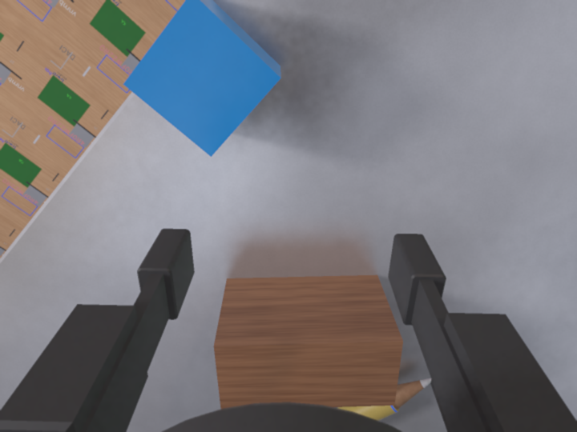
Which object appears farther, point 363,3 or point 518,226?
point 518,226

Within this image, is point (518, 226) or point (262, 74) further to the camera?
point (518, 226)

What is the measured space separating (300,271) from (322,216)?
4.0 cm

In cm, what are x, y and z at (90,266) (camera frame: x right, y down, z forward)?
(-12.2, 3.1, 26.1)

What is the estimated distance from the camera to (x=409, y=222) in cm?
25.3

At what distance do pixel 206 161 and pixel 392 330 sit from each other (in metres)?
0.135

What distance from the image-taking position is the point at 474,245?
261mm

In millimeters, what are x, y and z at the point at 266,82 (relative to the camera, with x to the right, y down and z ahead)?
(-9, -55, 173)

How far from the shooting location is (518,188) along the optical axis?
0.245 m

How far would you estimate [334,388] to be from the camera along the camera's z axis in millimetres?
227

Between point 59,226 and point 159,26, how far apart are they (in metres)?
0.945

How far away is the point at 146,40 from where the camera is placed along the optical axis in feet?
3.467

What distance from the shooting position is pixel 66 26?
3.410ft

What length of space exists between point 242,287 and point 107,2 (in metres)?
1.029

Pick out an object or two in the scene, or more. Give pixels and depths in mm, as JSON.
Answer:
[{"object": "cube", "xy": [203, 74], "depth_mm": 171}, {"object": "block", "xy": [307, 342], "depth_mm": 214}]

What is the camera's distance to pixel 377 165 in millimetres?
237

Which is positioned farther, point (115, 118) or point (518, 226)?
point (518, 226)

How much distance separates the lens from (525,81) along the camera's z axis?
219 millimetres
